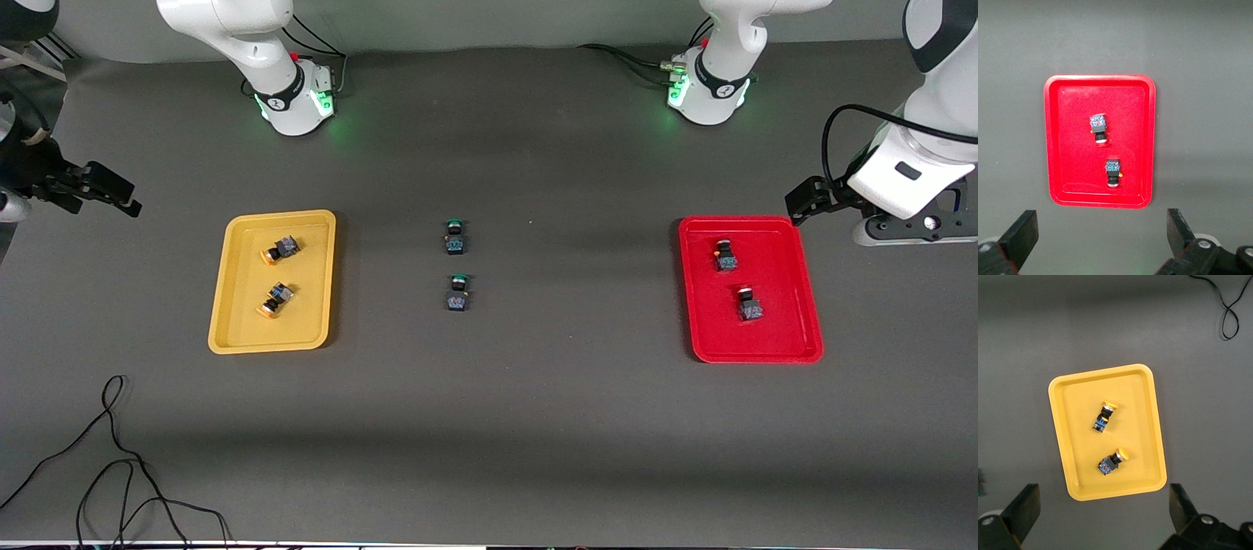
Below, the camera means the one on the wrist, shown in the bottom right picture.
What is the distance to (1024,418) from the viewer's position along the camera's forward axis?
0.597m

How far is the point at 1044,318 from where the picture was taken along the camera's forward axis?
0.567m

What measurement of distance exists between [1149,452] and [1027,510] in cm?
49.0

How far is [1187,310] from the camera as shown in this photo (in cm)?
55.6

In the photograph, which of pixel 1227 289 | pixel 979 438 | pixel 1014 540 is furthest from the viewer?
pixel 979 438

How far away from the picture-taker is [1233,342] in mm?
561

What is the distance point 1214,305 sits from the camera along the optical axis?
21.75 inches

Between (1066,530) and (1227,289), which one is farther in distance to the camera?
(1066,530)

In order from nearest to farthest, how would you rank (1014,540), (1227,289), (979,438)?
1. (1014,540)
2. (1227,289)
3. (979,438)

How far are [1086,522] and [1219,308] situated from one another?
671 millimetres

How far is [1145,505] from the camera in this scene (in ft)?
2.016

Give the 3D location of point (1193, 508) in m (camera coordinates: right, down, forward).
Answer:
(0.042, 0.051, 0.117)

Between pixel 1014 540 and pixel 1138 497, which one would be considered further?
pixel 1138 497

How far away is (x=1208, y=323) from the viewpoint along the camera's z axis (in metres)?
0.558

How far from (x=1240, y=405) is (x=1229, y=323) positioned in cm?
21.2

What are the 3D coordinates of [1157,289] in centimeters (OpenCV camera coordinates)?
(10.4, -30.9, 55.2)

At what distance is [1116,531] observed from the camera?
625mm

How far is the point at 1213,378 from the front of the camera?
0.572 metres

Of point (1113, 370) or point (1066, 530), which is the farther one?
point (1066, 530)

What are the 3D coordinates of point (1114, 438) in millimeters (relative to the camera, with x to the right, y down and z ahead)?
(-4, 70, 595)

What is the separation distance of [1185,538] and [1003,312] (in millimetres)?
653

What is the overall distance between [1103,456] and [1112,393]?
17.2 cm

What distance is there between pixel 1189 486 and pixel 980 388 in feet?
2.050
